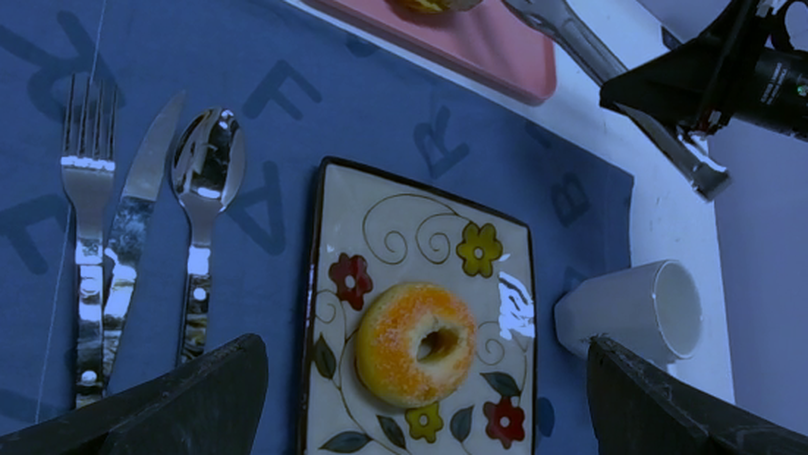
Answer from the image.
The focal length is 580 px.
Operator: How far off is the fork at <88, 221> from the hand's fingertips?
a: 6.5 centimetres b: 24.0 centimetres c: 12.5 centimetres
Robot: b
